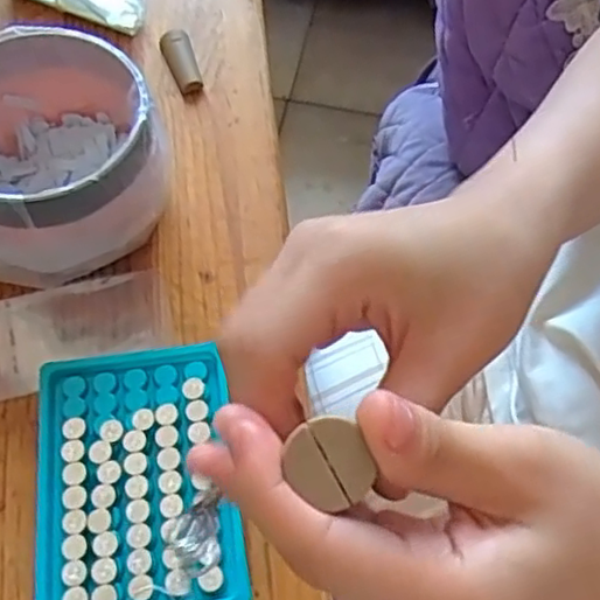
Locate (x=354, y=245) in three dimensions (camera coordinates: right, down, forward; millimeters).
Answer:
(15, -15, 211)

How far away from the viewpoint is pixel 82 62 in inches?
16.91

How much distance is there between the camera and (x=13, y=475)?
38.5 cm

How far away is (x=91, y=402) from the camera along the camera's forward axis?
1.277ft

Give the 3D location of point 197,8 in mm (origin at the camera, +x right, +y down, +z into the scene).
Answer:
(-74, -212, 543)

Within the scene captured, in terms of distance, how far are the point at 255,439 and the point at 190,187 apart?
12.33 inches

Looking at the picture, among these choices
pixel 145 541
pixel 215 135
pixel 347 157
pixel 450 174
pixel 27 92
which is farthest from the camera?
pixel 347 157

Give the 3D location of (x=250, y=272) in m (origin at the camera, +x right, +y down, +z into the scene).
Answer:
(-0.029, -0.016, 0.445)

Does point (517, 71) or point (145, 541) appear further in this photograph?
point (517, 71)

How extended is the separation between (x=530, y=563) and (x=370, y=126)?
1.053 metres

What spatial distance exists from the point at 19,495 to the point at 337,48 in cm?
101.2

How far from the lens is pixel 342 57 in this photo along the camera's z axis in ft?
4.015

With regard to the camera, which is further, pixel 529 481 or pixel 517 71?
pixel 517 71

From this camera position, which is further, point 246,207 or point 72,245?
point 246,207

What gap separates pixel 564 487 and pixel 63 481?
0.838ft

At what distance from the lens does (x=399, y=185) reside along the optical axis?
625 millimetres

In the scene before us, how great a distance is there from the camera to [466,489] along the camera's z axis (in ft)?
0.608

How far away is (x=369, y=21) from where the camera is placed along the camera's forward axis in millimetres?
1250

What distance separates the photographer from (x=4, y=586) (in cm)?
36.1

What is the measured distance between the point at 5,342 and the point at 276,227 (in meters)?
0.168

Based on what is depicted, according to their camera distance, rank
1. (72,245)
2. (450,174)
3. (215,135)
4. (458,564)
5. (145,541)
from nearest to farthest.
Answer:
(458,564), (145,541), (72,245), (215,135), (450,174)

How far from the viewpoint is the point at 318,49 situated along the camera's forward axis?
1228mm

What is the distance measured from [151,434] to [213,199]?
158 mm
